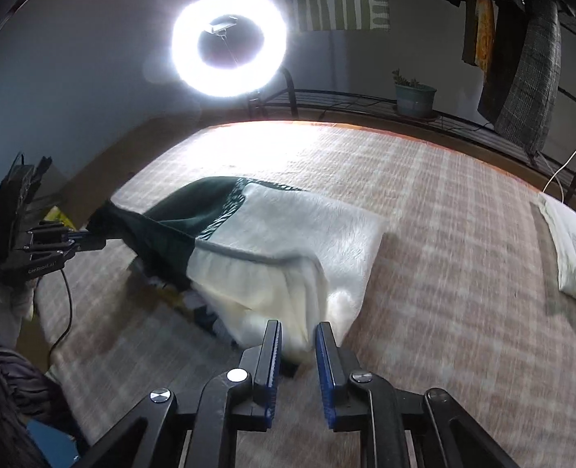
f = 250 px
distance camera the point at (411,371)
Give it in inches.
6.9 inches.

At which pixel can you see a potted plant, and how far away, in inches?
(414,94), 25.7 inches

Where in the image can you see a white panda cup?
No white panda cup in view.

